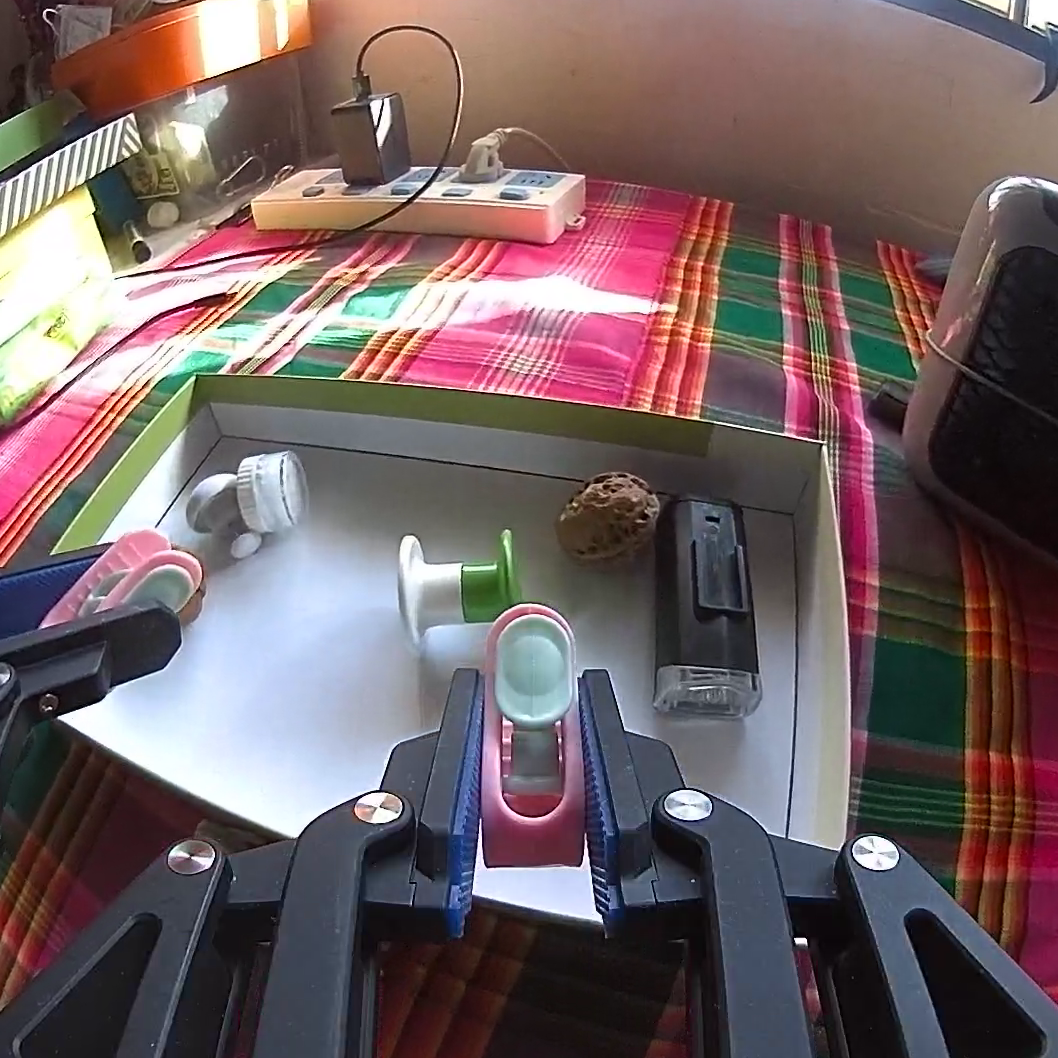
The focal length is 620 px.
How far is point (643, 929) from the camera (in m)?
0.066
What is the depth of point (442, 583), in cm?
16.1
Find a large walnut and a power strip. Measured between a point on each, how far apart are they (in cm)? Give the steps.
Large walnut: pixel (608, 519), depth: about 17.3 cm
Power strip: pixel (530, 203), depth: about 33.5 cm
Difference in the image plane: about 19.7 cm
Depth difference = 33.5 - 17.3 = 16.2 cm
Straight-line distance = sqrt(difference in the image plane^2 + depth difference^2) = sqrt(19.7^2 + 16.2^2) = 25.5 cm
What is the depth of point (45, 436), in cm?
26.7
